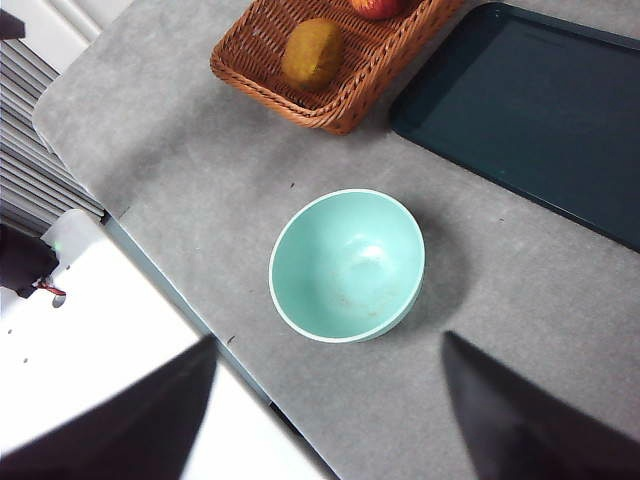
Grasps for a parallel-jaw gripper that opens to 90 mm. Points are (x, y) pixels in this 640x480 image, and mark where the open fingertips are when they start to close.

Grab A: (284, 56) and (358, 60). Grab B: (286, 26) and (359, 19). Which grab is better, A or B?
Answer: A

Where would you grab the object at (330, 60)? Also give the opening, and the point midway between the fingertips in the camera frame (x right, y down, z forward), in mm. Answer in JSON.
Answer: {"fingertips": [[279, 84], [356, 41]], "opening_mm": 90, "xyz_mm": [-11, -180, 464]}

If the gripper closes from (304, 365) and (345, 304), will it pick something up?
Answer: Yes

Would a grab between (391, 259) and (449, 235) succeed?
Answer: Yes

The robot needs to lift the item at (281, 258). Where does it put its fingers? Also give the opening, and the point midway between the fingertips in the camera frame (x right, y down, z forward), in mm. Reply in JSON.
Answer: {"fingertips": [[371, 269], [422, 203]], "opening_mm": 67, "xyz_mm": [54, -2, 353]}

